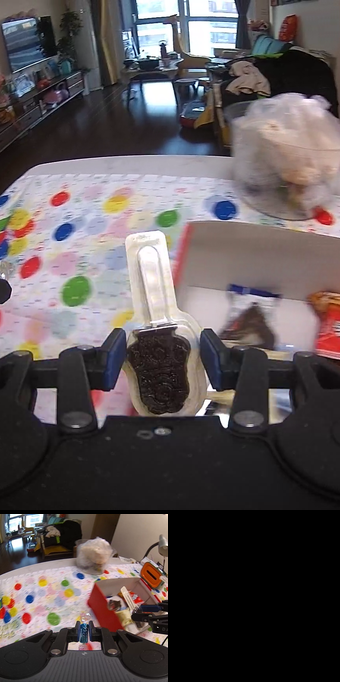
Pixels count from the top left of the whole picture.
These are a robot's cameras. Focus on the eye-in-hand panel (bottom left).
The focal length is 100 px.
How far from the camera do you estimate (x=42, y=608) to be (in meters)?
0.34

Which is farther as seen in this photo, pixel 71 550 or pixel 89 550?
pixel 71 550

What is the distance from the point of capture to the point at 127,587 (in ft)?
1.45

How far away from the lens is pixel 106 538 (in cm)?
218.9

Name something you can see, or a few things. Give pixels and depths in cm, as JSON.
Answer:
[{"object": "red box", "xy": [102, 607], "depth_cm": 30.2}, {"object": "blue candy", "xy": [84, 633], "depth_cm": 13.0}]

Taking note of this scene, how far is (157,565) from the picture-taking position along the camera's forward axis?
1.763 ft

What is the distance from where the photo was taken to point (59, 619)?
0.33 metres

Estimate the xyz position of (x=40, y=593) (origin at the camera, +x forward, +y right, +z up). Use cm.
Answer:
(38.7, -18.7, 2.1)

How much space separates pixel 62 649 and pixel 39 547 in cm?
214.8

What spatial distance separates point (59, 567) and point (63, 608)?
0.927 ft

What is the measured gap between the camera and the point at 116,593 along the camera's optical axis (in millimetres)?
438

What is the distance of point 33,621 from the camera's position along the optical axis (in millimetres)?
301

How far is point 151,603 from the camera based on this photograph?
0.39 m

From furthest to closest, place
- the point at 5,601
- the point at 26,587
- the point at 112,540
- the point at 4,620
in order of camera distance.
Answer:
the point at 112,540, the point at 26,587, the point at 5,601, the point at 4,620

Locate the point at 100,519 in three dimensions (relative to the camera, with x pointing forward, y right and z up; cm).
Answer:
(167.2, 37.5, 183.2)

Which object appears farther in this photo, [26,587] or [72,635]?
[26,587]

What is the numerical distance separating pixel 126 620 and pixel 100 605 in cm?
10.3

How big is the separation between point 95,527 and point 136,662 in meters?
2.46
